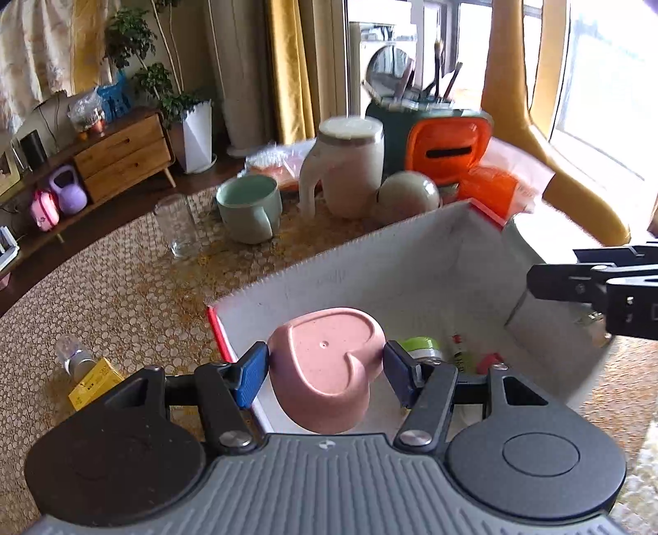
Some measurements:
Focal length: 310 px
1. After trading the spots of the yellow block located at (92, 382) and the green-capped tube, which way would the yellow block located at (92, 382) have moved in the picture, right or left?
right
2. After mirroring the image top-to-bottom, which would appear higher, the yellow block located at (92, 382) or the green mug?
the yellow block
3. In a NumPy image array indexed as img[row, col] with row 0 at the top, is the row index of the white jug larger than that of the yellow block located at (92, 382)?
no
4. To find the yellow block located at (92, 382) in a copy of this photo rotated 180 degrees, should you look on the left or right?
right
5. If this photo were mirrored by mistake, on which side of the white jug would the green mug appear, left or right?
right
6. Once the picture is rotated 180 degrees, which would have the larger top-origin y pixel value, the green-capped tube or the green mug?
the green mug
